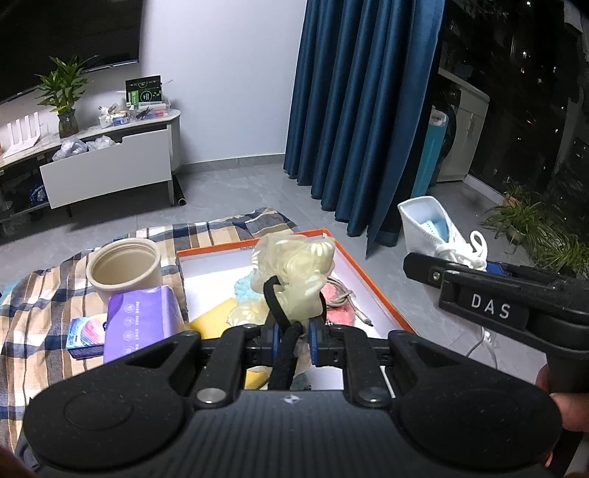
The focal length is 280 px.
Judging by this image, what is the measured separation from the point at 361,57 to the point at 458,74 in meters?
1.84

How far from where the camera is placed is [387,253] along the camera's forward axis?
3.797 feet

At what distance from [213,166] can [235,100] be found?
44.2 centimetres

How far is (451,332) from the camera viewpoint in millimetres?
826

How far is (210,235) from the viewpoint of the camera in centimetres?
46.4

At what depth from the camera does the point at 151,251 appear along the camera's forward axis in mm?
276

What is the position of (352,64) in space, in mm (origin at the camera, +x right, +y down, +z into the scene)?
(255, -800, 956)

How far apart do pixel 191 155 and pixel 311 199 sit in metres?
0.79

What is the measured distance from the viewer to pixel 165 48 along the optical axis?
1.04 m

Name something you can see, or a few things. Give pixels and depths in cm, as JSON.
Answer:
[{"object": "yellow sponge block", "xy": [215, 320], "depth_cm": 28.6}, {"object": "crumpled pale-yellow translucent plastic cap", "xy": [295, 272], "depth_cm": 13.0}, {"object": "beige cylindrical cup", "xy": [123, 266], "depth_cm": 28.1}]

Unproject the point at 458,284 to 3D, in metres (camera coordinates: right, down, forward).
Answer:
(0.076, 0.016, 0.109)

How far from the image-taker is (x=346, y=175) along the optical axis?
1174mm

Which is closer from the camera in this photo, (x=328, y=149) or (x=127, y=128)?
(x=127, y=128)

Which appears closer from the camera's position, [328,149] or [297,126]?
[328,149]

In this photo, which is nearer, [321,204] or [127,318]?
[127,318]

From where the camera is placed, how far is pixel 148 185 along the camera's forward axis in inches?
55.14

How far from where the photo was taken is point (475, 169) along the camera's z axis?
6.926ft

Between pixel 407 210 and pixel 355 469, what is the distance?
17.6cm
